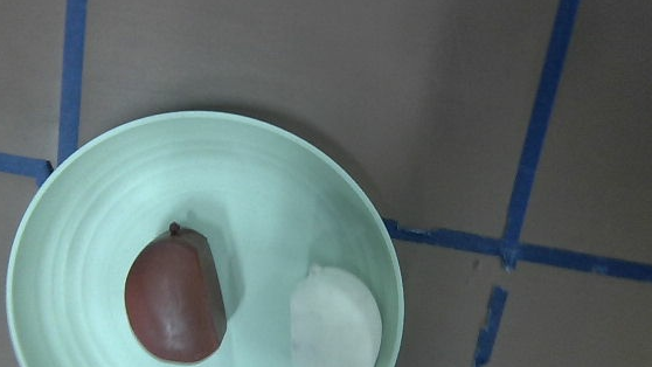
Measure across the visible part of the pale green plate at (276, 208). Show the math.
True size ≈ 19.6 cm
Edges: (12, 252), (399, 344)
Apparent size = √((399 - 12)² + (344 - 252)²) = 398 px
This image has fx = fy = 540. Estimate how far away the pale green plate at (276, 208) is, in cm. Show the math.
Distance = focal length · true size / apparent size = 540 · 19.6 / 398 = 26.6 cm
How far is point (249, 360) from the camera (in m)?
0.30
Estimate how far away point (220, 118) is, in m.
0.25
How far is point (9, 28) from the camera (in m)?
0.27
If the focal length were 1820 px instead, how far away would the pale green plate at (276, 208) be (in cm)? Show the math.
Distance = focal length · true size / apparent size = 1820 · 19.6 / 398 = 89.6 cm
